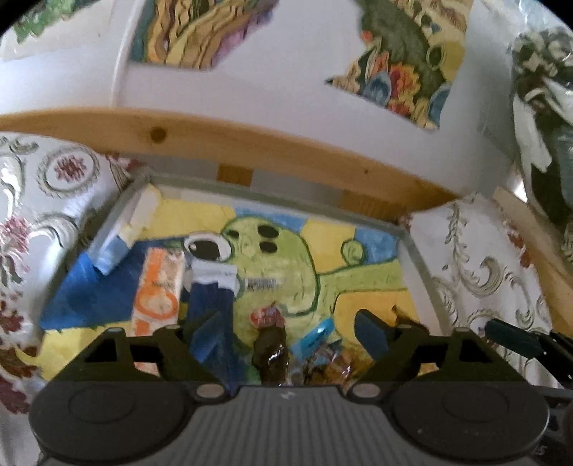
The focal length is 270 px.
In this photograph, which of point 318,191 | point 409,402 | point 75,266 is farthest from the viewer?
point 318,191

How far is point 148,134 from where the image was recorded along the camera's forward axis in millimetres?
266

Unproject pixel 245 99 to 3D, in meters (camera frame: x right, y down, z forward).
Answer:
(-0.062, -0.212, 0.329)

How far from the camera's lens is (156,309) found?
0.169 metres

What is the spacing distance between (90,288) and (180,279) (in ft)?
0.264

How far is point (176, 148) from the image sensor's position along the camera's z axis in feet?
0.936

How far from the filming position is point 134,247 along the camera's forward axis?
0.231 m

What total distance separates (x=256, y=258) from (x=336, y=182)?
0.546 ft

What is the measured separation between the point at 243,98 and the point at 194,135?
101mm

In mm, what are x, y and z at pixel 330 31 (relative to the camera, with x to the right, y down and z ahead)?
(60, -318, 288)

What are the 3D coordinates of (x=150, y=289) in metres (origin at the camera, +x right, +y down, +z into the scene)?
(-0.103, 0.030, 0.177)

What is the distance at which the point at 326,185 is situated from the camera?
359 mm

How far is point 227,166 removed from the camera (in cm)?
31.7

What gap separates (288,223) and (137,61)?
0.315 m

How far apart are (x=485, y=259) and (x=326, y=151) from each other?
0.262 meters

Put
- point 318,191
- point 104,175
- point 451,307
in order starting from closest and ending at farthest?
1. point 104,175
2. point 451,307
3. point 318,191

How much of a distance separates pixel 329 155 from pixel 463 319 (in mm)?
271

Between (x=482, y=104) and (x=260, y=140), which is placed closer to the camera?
(x=260, y=140)

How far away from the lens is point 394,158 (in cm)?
43.0

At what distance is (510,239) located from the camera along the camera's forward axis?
0.279 m

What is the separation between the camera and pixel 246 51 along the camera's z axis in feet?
0.943

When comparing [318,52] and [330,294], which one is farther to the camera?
[318,52]

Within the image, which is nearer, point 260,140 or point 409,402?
point 409,402
